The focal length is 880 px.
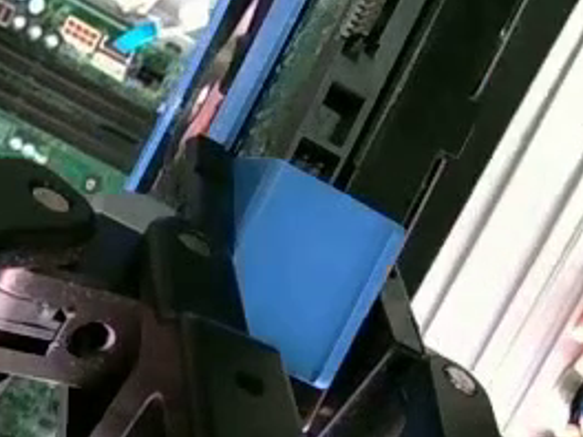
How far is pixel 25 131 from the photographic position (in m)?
0.454

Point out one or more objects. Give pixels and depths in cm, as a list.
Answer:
- blue rail (310, 268): 13.0 cm

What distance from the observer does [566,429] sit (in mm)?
545

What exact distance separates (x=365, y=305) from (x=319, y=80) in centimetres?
3.5

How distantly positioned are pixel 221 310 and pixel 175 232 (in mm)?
19

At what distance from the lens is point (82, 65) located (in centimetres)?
45.5

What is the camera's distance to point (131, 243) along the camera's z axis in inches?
4.73

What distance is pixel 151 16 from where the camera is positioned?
1.554 ft

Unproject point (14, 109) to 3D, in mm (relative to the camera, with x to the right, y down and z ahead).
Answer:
(-144, -57, 448)

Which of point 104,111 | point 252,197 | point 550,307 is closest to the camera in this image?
point 252,197

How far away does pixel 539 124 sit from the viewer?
543 mm

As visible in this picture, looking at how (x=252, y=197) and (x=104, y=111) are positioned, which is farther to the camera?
(x=104, y=111)

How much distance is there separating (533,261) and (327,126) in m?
0.440

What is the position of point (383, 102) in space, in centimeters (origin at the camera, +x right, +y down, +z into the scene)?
(1.4, -1.8, 13.8)

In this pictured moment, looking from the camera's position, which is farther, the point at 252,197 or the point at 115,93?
the point at 115,93

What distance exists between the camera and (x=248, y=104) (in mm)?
163

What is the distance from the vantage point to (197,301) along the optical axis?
0.104 metres

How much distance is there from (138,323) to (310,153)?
4.2 centimetres
